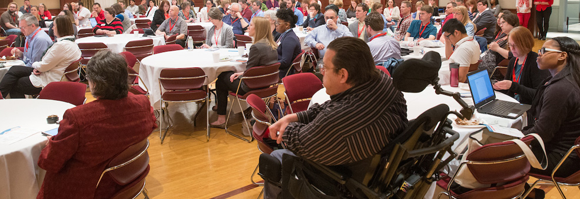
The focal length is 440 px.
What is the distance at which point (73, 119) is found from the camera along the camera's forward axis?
92.4 inches

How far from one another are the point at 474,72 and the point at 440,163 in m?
1.59

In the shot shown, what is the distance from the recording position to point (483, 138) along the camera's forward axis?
2.89 m

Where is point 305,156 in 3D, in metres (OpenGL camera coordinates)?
(0.07, -0.26, -1.98)

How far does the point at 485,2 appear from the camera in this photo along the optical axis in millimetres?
9893

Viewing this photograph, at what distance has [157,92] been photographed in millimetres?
5124

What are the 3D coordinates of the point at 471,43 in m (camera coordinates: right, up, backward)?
(1.84, 0.57, -4.43)

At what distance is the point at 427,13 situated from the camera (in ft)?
23.6

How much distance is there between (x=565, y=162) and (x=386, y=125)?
164 centimetres

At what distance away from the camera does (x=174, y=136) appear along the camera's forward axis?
504cm

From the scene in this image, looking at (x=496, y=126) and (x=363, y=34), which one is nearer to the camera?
(x=496, y=126)

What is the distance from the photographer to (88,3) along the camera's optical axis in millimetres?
18616

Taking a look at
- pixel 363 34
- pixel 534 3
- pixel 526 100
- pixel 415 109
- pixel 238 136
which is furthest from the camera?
pixel 534 3

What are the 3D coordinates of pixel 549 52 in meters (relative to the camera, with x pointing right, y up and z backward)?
(1.80, 0.32, -3.04)

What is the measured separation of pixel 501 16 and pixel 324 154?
4.99 meters

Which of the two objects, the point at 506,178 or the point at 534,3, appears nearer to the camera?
the point at 506,178

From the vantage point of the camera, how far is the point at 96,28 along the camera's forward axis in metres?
8.84

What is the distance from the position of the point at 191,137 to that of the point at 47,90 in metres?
1.66

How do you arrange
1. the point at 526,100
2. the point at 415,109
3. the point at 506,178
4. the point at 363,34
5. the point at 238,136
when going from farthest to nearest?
the point at 363,34 → the point at 238,136 → the point at 526,100 → the point at 415,109 → the point at 506,178

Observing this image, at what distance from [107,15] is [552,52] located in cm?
805

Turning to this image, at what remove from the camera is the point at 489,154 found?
7.70 ft

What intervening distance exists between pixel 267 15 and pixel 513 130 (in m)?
4.93

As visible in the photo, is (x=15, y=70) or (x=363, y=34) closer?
(x=15, y=70)
